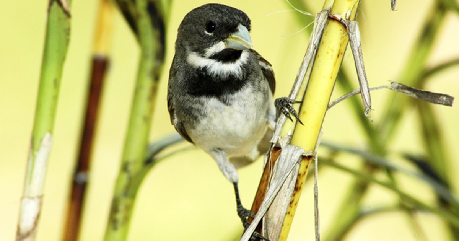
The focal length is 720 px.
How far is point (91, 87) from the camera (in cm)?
29.3
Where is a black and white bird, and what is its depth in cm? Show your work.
Location: (220, 88)
Edges: (208, 5), (244, 225)
Apparent span = sqrt((244 - 208)^2 + (225 - 5)^2) = 223 px
Real span ≈ 9.5 cm
Depth = focal length * real span / apparent span = 720 * 9.5 / 223 = 30.7 cm
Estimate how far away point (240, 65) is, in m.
0.30
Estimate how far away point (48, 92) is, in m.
0.23
